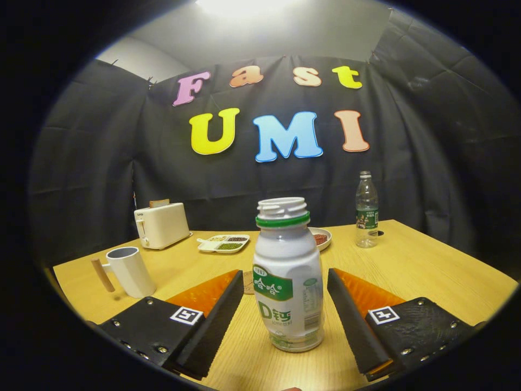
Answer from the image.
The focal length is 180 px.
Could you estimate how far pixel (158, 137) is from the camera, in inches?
about 42.1 inches

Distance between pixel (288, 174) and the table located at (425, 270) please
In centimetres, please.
about 76.3 centimetres

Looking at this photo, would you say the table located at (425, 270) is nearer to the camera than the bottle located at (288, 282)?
no

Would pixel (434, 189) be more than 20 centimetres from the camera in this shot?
yes

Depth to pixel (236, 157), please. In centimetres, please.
about 94.4 centimetres

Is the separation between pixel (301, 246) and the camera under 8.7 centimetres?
no

